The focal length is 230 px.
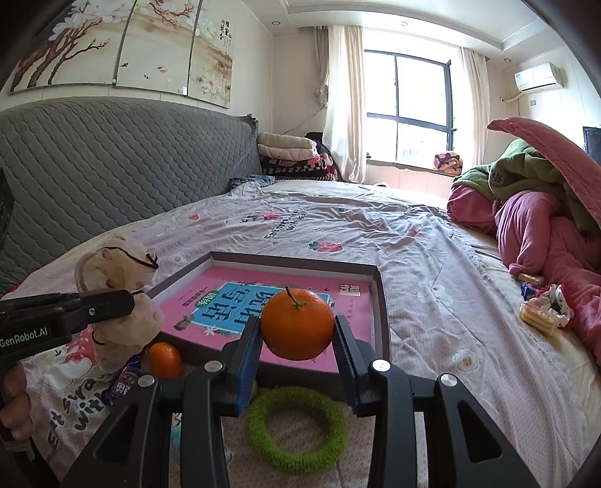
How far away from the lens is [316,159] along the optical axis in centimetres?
185.1

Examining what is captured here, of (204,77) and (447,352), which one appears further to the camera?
(204,77)

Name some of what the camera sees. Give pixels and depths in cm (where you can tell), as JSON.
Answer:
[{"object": "grey headboard", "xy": [113, 161], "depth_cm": 59.3}, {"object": "green fuzzy ring", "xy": [297, 428]}, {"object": "bag", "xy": [117, 270], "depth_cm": 12.4}]

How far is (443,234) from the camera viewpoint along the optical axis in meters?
0.562

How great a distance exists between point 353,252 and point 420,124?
3462 millimetres

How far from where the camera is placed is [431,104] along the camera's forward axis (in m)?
2.472

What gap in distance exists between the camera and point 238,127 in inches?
59.43

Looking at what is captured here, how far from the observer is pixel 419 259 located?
0.444 metres

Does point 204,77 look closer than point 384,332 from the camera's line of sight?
No

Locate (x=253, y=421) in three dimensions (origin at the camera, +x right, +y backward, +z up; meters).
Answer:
(-0.032, -0.136, -0.115)

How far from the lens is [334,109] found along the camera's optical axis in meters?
2.252

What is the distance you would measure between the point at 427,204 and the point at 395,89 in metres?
3.062

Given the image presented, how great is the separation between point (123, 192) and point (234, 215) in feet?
1.579

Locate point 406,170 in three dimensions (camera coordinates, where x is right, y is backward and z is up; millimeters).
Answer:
(1356, -2504, 1162)

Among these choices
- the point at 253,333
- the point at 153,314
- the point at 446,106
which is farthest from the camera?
the point at 446,106

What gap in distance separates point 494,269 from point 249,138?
1.832m

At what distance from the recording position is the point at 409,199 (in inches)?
42.04

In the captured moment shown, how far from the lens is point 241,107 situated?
71.25 inches
